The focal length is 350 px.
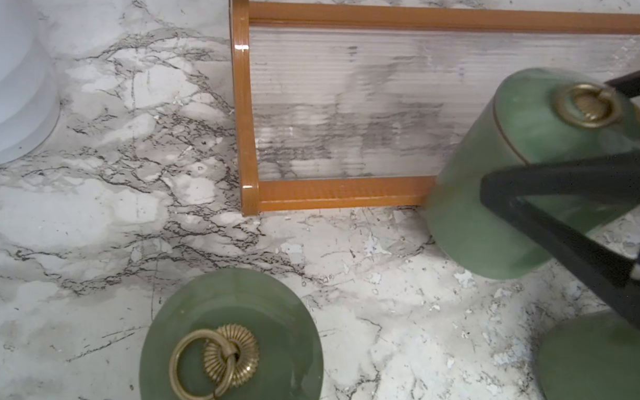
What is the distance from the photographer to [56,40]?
27.8cm

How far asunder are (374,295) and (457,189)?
8.8 cm

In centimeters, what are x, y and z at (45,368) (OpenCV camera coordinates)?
(-15.9, 9.2, 18.1)

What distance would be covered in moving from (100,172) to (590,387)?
1.085 ft

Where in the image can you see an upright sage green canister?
(232, 371)

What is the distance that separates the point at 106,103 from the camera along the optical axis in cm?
26.3

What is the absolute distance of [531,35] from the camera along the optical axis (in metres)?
0.40

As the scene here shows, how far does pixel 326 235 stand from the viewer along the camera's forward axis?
0.26 m

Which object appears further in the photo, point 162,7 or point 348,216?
point 162,7

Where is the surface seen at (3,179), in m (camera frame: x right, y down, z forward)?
(-0.221, -0.014, 0.220)

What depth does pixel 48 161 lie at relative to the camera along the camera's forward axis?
0.763ft

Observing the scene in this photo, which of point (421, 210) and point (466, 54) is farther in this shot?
point (466, 54)

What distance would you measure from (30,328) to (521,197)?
0.886 ft

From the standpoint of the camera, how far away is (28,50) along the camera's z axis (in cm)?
19.0

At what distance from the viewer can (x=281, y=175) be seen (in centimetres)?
26.3

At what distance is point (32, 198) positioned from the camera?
0.720 feet

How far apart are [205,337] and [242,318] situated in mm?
17

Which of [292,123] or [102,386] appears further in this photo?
[292,123]
